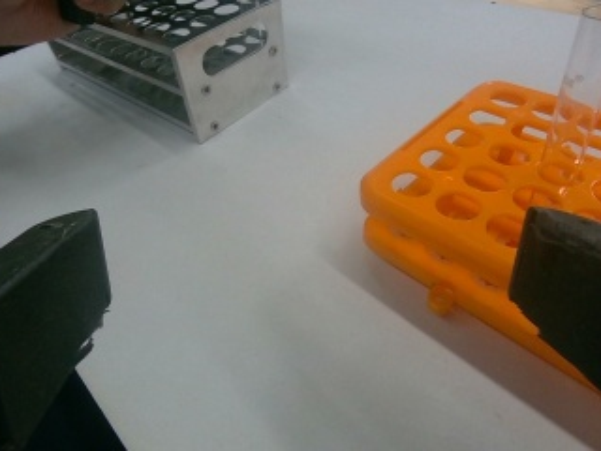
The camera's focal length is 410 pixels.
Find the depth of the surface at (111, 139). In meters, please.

The surface at (111, 139) lies at roughly 0.322 m from the camera.

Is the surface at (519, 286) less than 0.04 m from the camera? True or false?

false

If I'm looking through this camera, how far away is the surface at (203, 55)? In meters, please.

From the viewpoint of this photo, the surface at (203, 55) is 0.296 m away.

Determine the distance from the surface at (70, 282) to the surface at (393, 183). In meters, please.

Taking depth into account, the surface at (70, 282) and the surface at (393, 183) are 0.149 m apart.

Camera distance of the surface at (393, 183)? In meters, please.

The surface at (393, 183) lies at roughly 0.191 m from the camera.

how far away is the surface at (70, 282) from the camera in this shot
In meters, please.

The estimated depth of the surface at (70, 282) from the camera is 0.071 m.

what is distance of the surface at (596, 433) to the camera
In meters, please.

From the lens, the surface at (596, 433) is about 0.156 m away.

